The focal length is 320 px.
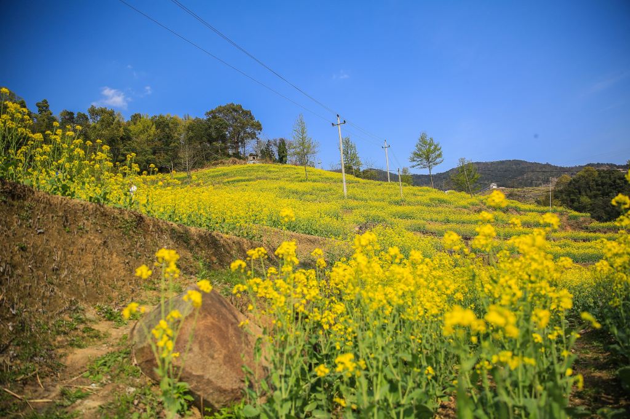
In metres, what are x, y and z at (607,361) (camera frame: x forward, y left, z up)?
(3.95, -3.65, -1.90)

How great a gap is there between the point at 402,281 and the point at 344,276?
2.20 feet

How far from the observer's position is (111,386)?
133 inches

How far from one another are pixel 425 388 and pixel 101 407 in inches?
126

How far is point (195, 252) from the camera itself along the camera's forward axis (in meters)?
7.17

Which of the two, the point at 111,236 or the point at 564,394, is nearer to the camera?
the point at 564,394

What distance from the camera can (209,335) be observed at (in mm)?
3682

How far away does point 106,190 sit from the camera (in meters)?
7.03

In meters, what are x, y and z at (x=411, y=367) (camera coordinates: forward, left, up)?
(2.84, -0.87, -1.42)

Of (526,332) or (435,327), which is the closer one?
(526,332)

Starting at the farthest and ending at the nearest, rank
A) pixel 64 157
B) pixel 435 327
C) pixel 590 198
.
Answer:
pixel 590 198
pixel 64 157
pixel 435 327

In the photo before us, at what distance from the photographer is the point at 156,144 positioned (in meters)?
57.7

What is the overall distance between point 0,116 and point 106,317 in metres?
5.10

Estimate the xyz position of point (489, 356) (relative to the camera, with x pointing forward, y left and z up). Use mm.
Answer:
(2482, -1370, -1157)

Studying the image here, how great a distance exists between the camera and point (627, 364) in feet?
11.9

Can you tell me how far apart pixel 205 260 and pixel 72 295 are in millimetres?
2772

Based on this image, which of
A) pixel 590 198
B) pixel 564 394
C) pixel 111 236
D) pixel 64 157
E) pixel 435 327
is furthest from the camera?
pixel 590 198

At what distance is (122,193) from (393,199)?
77.4 feet

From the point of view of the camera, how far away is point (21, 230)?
4.62m

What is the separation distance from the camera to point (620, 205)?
366 centimetres

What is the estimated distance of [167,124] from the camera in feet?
200

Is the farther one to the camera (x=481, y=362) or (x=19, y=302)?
(x=19, y=302)

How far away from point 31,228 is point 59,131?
3631 millimetres
